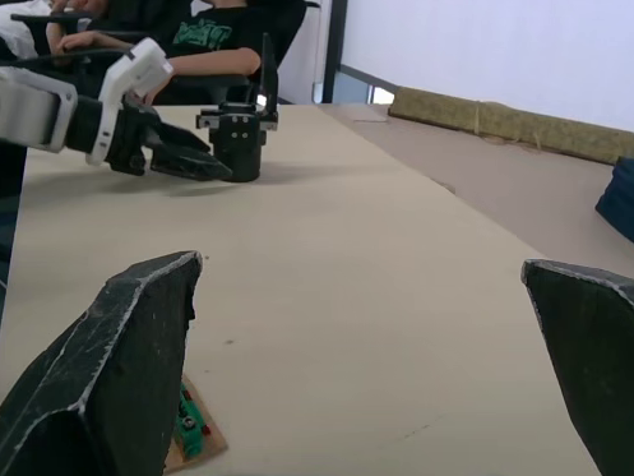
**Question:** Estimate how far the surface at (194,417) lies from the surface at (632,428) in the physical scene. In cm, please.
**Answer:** 19.2 centimetres

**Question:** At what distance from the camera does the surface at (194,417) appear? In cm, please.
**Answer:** 22.7 centimetres

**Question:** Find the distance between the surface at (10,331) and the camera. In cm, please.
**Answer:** 27.4 centimetres

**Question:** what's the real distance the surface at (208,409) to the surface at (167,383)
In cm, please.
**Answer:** 16.6 centimetres

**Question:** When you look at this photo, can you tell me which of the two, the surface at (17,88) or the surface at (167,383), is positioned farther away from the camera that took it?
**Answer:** The surface at (17,88)

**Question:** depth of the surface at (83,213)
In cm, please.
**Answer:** 39.4 centimetres

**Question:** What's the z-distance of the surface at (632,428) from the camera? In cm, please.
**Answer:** 7.0 centimetres

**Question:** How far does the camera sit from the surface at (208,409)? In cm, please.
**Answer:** 23.9 centimetres

